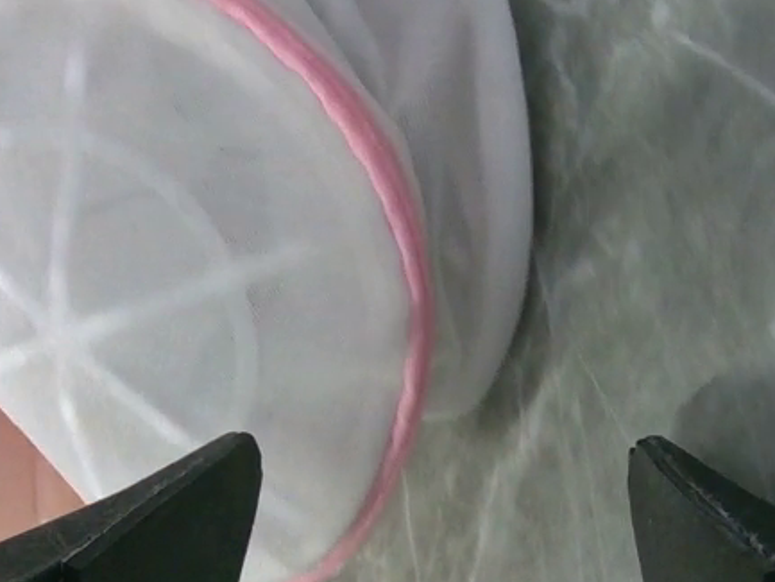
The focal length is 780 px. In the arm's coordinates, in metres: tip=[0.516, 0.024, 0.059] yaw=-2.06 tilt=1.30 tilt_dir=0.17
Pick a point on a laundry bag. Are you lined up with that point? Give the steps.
Laundry bag: pixel (199, 126)
Where the gripper would land if lowered straight down: (640, 441)
Offset right in the image ≈ -0.025 m
Offset up in the image ≈ 0.065 m
Image right, in the arm's axes = (cos(yaw), sin(yaw)) = (cos(-2.06), sin(-2.06)) = (-0.470, -0.883)
Image up, in the arm's axes = (-sin(yaw), cos(yaw)) = (0.883, -0.470)
Move = offset right · image right + offset up · image up = -0.025 · (-0.470, -0.883) + 0.065 · (0.883, -0.470) = (0.069, -0.008) m
New position = tip + move = (0.516, 0.024) + (0.069, -0.008) = (0.585, 0.016) m
Length of the move = √(0.069² + (-0.008)²) = 0.069 m
Lined up (within 0.02 m)? 0.069 ≥ 0.02, so no
